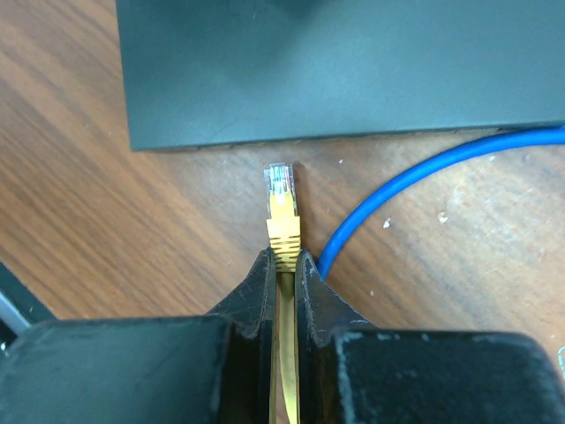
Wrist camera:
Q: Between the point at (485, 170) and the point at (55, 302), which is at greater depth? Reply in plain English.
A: Farther: the point at (55, 302)
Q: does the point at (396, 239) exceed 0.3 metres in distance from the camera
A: no
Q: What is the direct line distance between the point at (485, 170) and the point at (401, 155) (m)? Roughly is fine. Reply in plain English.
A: About 0.03 metres apart.
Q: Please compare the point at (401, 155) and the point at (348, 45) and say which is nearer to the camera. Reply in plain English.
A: The point at (348, 45) is nearer.
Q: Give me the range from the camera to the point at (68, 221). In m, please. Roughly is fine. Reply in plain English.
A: I'd estimate 0.17 metres.
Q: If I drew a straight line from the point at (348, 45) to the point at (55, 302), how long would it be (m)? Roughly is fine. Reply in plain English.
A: approx 0.19 metres
